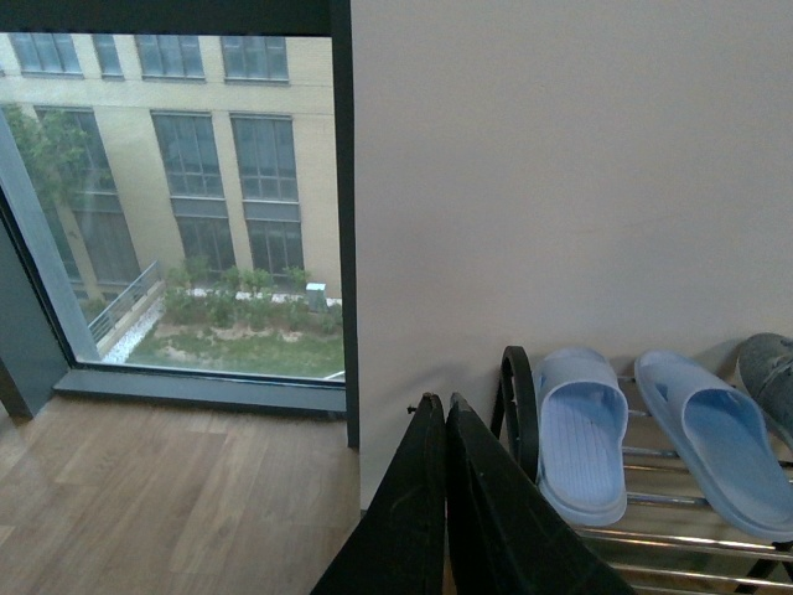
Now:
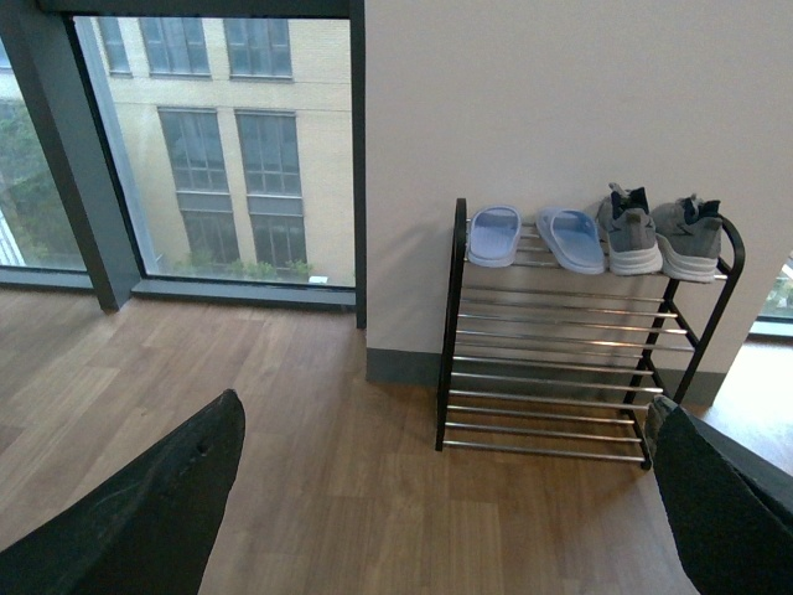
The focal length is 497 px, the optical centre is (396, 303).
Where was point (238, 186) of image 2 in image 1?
[234, 191]
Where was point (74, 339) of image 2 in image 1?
hidden
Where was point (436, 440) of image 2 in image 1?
hidden
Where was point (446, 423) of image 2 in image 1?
hidden
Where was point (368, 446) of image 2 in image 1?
hidden
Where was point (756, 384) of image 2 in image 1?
hidden
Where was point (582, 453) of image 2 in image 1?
hidden
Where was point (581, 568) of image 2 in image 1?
hidden
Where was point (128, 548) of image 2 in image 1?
on the gripper
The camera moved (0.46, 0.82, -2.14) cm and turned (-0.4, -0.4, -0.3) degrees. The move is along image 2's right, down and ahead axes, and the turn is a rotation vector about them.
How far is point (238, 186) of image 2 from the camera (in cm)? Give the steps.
In image 1: (234, 191)
Lens distortion: small
Without the rotation = (234, 191) rotated by (0.4, 0.4, 0.3) degrees = (238, 187)
Disparity in y = 187 - 186 = 1 px, too small to triangulate
Depth ~ 160.3 cm
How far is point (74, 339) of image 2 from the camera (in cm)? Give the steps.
In image 1: hidden, so can't triangulate
Depth ~ 149.2 cm
